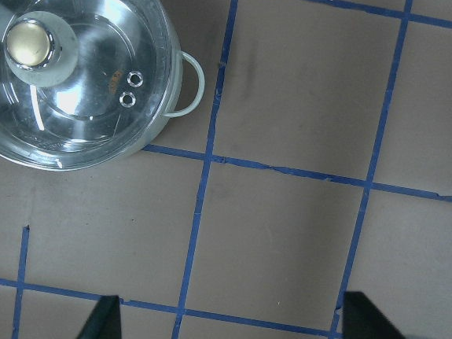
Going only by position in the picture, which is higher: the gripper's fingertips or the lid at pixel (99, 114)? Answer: The lid at pixel (99, 114).
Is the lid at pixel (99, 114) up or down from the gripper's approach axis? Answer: Up.
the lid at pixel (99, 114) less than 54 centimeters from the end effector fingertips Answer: Yes.
